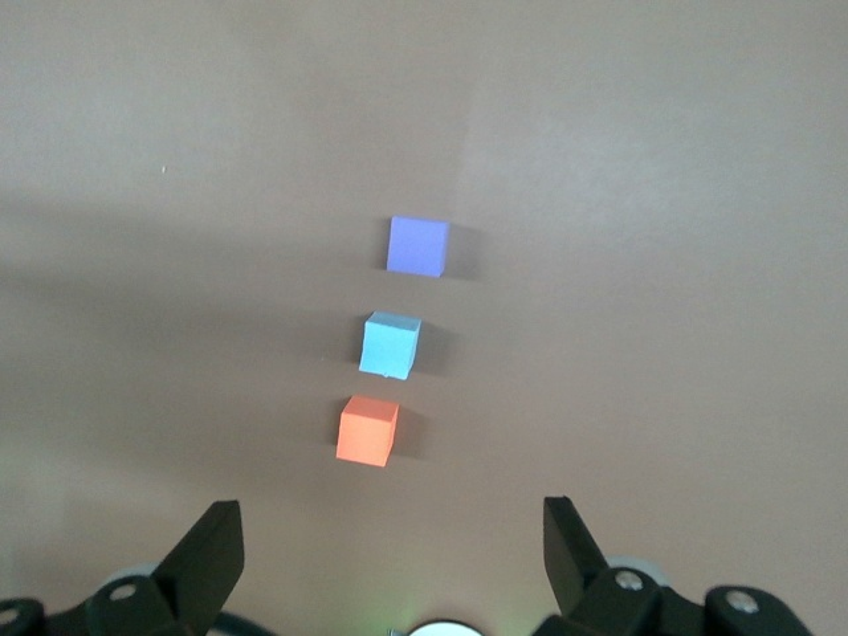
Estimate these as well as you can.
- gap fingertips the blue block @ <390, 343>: 43.2 centimetres.
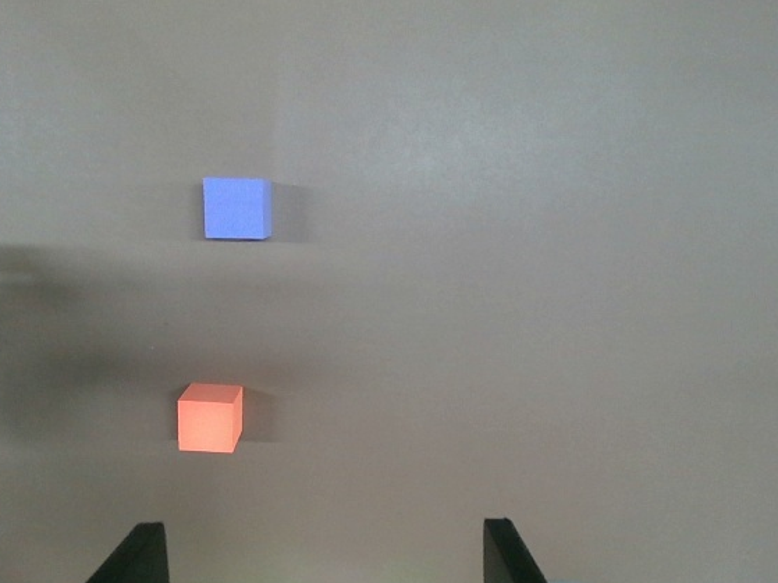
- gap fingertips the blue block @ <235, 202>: 44.2 centimetres.
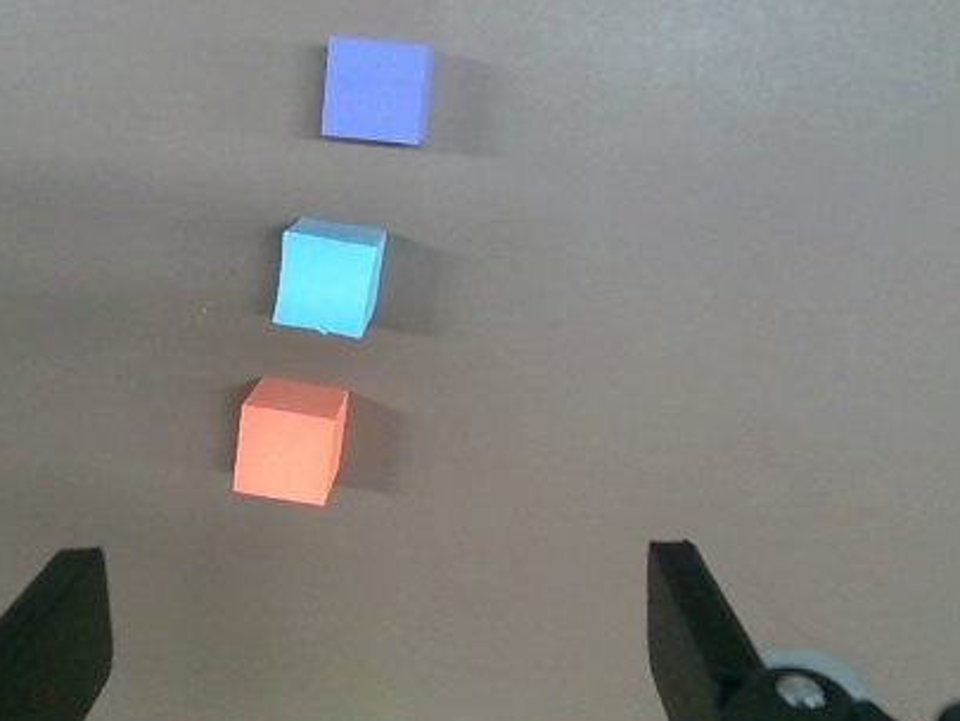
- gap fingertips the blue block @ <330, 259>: 41.4 centimetres.
